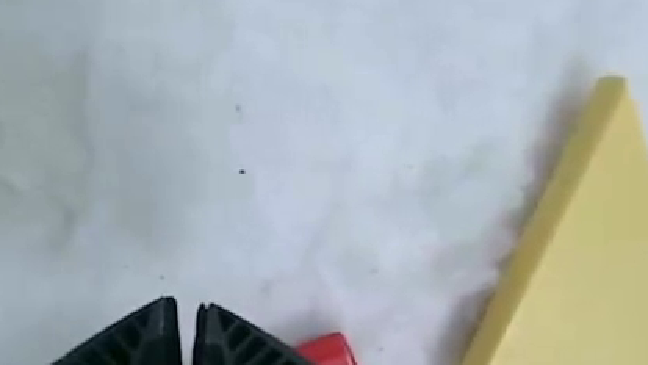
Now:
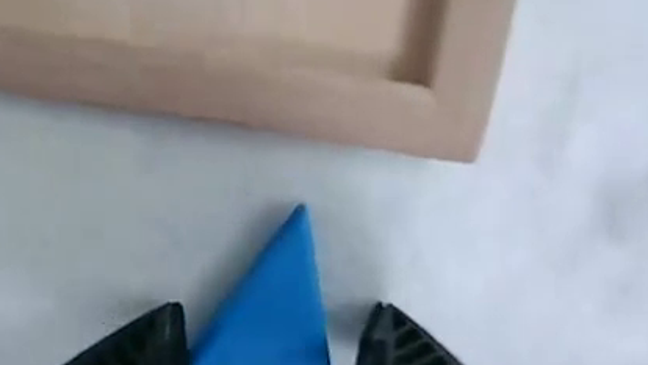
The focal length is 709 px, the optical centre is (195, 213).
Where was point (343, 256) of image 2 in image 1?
out of view
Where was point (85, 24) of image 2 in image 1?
out of view
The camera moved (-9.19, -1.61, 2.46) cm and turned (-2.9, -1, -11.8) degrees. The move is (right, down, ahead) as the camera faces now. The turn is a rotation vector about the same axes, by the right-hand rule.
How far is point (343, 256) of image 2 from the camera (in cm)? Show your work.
Match in image 1: out of view, so can't triangulate
Depth ≈ 12.5 cm
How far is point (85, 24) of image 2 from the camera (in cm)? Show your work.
Match in image 1: out of view, so can't triangulate
Depth ≈ 11.8 cm
